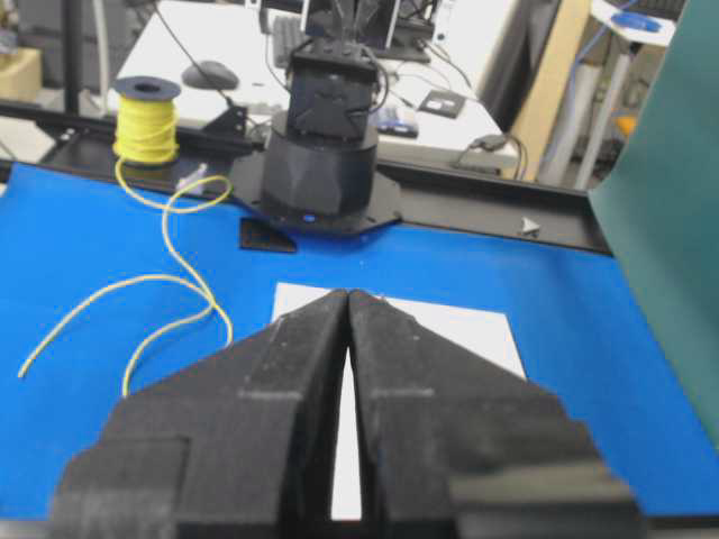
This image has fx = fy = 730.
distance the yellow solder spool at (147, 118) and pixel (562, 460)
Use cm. The straight-line distance between the yellow solder spool at (147, 118) and pixel (562, 460) is 80.9 cm.
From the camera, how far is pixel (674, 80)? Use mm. From the lens, pixel (674, 80) is about 607 mm away.
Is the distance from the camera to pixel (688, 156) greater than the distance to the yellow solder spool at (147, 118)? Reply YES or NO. NO.
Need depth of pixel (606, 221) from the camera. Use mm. In camera coordinates, pixel (606, 221) has a depth of 740 mm.
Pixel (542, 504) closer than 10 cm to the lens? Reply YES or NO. YES.
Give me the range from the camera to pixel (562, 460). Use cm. From the viewpoint of this photo, pixel (562, 460) is 7.1 cm away.
